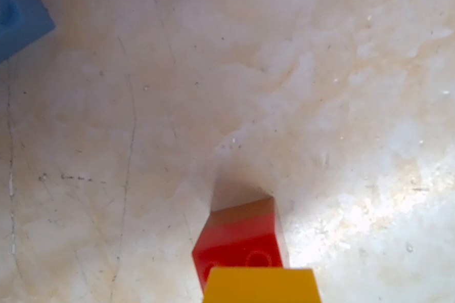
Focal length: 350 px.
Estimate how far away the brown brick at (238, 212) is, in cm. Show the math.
True size ≈ 3.0 cm
Edges: (208, 218), (274, 205)
Size in pixels = √((274 − 208)² + (218 − 205)²) = 67 px
Distance = focal length × true size ÷ size in pixels = 350 × 3.0 ÷ 67 = 15.7 cm
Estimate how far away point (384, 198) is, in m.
0.158
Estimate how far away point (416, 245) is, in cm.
16.1
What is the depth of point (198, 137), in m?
0.157
